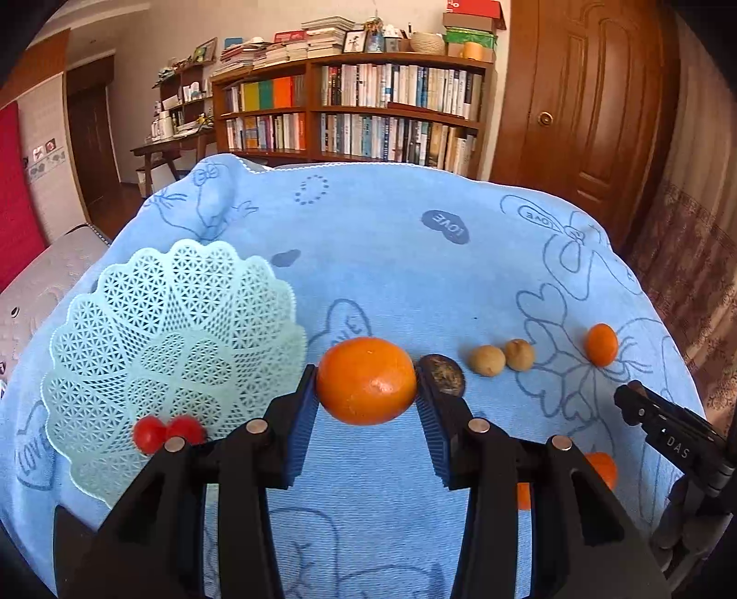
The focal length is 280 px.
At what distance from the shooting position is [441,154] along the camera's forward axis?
105.2cm

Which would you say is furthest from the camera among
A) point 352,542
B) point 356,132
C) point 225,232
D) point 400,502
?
point 356,132

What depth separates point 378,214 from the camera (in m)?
0.37

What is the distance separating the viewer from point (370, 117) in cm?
109.4

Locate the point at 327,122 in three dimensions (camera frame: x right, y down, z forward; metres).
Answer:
(-0.187, -0.888, 1.194)

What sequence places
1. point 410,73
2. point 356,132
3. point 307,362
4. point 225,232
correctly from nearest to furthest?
point 307,362 < point 225,232 < point 410,73 < point 356,132

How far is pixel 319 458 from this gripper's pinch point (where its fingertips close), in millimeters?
74

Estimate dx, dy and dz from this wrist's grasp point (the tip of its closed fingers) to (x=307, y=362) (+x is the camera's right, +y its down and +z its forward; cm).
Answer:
(-4.2, 1.0, 7.4)

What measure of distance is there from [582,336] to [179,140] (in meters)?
2.05

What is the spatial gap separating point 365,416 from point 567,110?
55.26 inches

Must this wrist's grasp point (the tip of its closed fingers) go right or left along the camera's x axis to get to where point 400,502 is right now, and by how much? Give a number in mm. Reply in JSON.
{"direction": "right", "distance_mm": 22}

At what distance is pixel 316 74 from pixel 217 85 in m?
0.80

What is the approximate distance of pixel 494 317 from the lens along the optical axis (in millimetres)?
249

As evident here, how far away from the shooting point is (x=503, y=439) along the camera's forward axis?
6.6 centimetres

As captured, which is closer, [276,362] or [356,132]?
[276,362]

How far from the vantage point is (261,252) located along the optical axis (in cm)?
29.5

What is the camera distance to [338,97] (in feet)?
3.57

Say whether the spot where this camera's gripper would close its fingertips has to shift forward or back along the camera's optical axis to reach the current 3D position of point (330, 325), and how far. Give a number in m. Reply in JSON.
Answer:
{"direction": "forward", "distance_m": 0.102}

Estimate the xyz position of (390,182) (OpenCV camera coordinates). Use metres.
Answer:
(0.039, -0.189, 0.421)

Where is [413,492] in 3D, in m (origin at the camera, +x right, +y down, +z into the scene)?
(0.030, 0.117, 0.144)

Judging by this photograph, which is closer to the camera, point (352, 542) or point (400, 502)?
point (352, 542)

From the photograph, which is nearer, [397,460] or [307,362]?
[397,460]

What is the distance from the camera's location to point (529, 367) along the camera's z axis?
20.2cm

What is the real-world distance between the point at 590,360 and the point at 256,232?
15.82 inches

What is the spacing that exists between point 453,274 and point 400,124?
3.511 feet

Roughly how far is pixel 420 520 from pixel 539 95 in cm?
141.9

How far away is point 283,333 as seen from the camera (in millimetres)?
182
